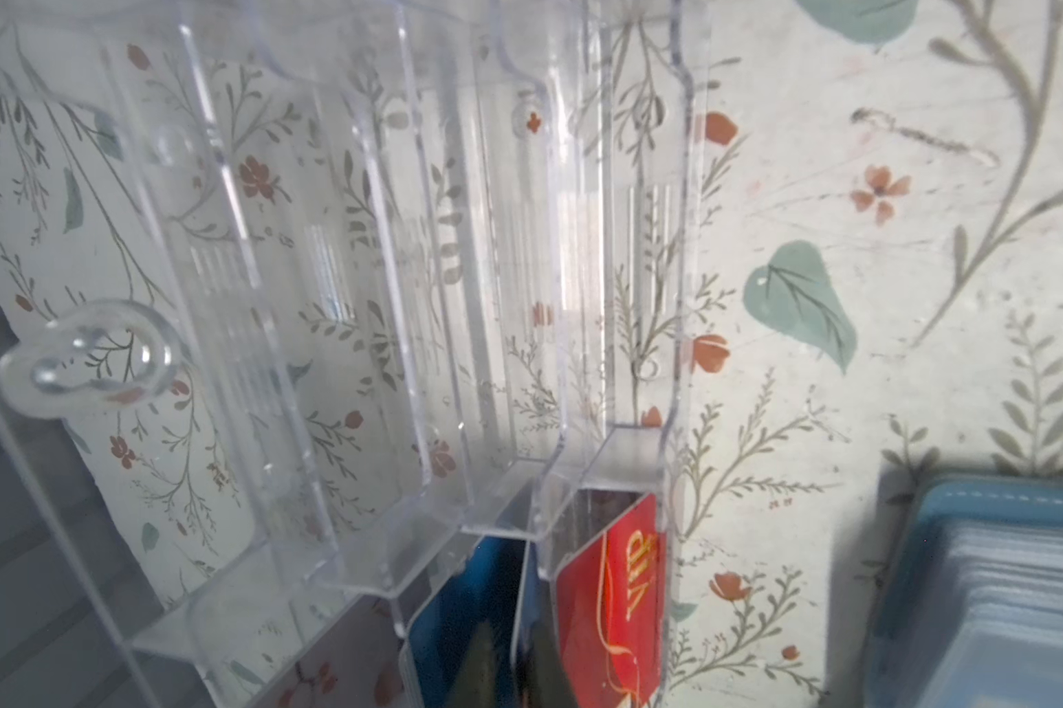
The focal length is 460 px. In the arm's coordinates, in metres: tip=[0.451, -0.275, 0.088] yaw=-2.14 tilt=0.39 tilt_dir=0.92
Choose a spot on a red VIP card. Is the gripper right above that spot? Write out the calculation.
Red VIP card: pixel (610, 588)
Going straight down, the gripper lands at: (534, 586)
Gap right in the image ≈ 0.014 m
Gap up in the image ≈ -0.018 m
Image right, in the arm's axes = (cos(yaw), sin(yaw)) = (cos(-2.14), sin(-2.14)) = (-0.539, -0.842)
Image up, in the arm's axes = (-sin(yaw), cos(yaw)) = (0.842, -0.539)
Move = gap right × image right + gap up × image up = 0.014 × (-0.539, -0.842) + (-0.018) × (0.842, -0.539) = (-0.023, -0.002) m
Goal = tip + move = (0.451, -0.275) + (-0.023, -0.002) = (0.428, -0.277) m
Distance to move = √((-0.023)² + (-0.002)²) = 0.023 m
Lined up (within 0.02 m)? 0.023 ≥ 0.02, so no
